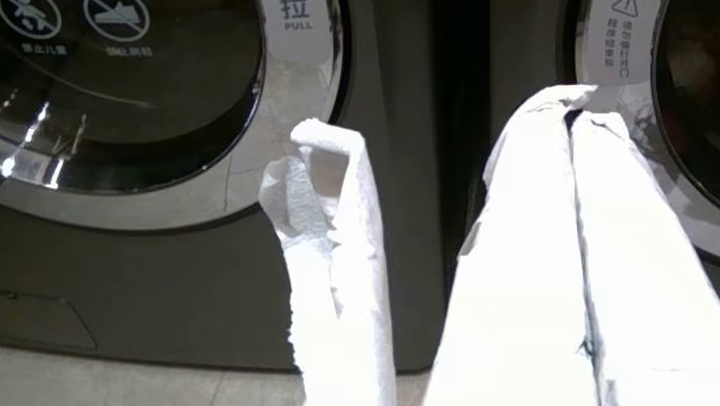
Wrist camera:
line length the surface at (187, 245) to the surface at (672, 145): 54.7 cm
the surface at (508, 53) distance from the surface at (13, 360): 89.8 cm
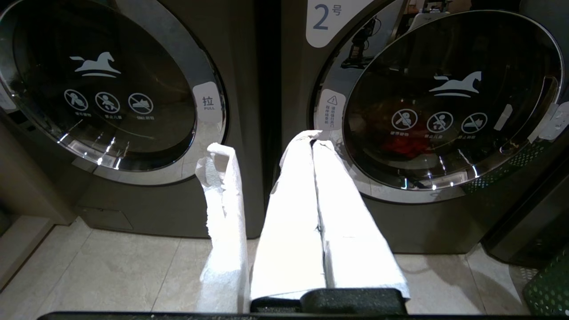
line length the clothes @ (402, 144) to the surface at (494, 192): 31.6 cm
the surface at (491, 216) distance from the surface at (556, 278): 20.9 cm
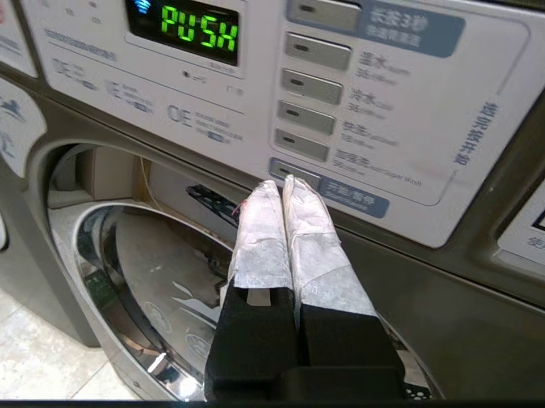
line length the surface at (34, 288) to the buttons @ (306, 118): 94.7 cm
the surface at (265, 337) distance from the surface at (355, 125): 11.9 cm
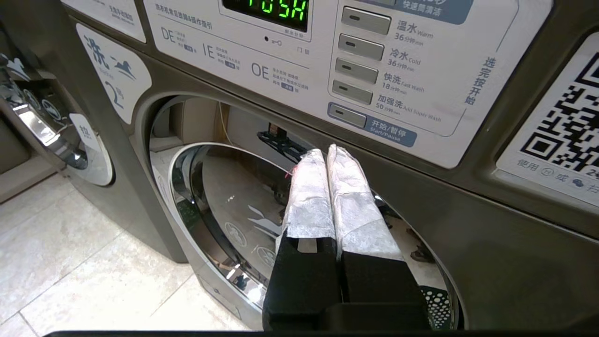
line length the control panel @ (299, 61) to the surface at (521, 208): 18.0 cm
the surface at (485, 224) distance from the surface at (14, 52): 86.9 cm
